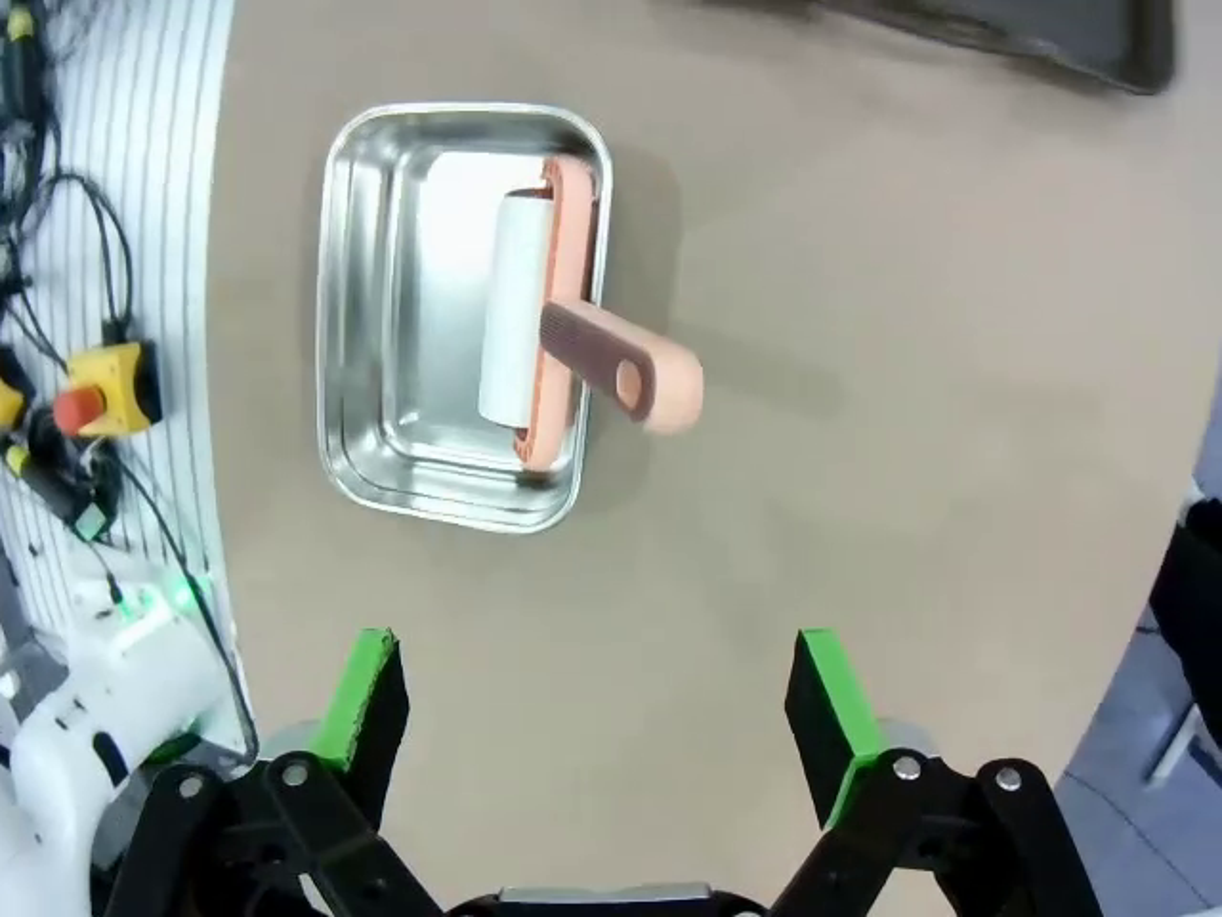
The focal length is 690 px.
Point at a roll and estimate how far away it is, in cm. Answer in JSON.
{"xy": [524, 220], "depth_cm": 27.4}
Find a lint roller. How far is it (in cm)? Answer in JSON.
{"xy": [642, 371], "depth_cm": 18.4}
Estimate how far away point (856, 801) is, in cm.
8.6
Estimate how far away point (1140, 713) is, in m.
1.237
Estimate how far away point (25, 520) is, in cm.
63.2
